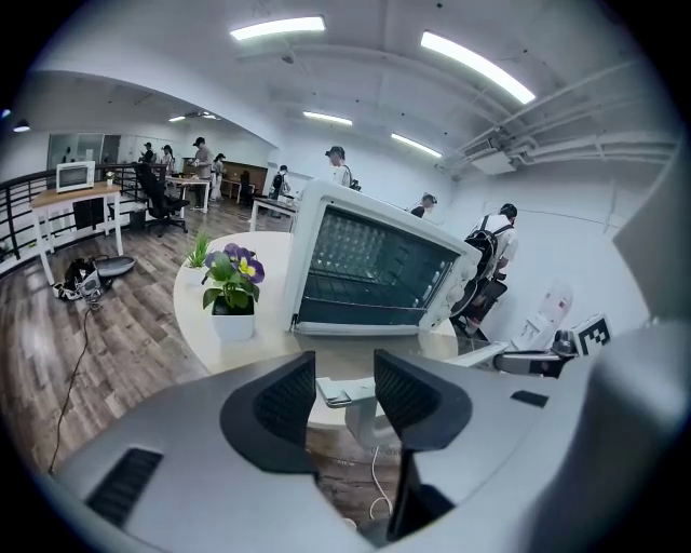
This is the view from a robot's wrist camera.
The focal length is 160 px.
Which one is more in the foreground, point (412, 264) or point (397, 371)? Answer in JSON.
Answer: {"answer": "point (397, 371)"}
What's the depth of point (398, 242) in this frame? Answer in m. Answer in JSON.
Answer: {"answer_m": 0.519}
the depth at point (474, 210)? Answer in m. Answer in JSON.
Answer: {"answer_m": 3.097}
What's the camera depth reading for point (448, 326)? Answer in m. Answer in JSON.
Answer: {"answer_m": 0.519}
